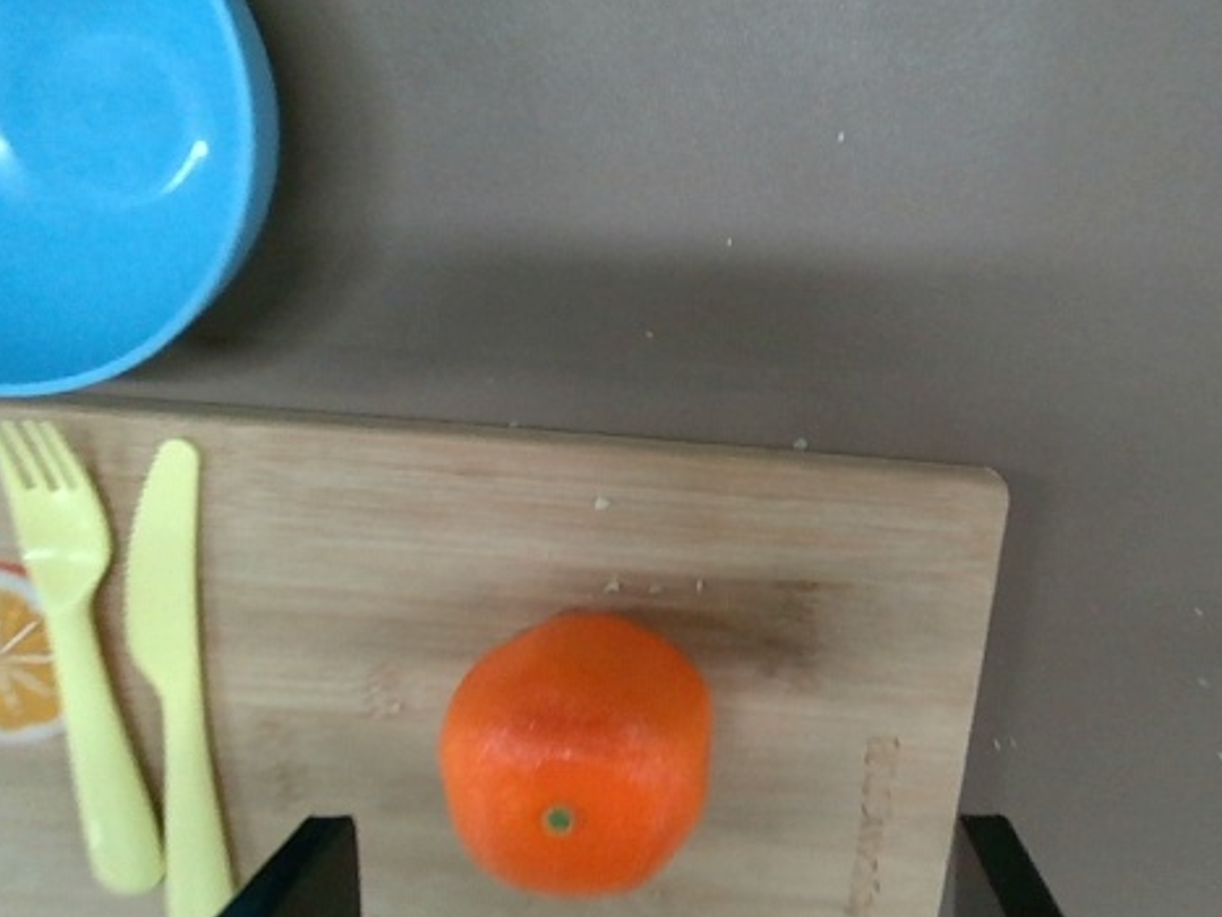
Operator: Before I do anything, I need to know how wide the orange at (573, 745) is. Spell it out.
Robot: three inches
